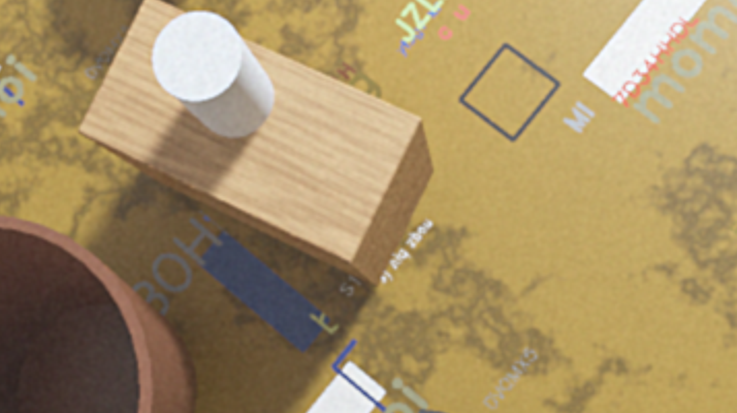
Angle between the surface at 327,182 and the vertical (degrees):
90
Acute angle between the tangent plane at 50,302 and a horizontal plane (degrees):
82
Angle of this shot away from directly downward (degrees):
11
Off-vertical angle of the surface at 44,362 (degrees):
90
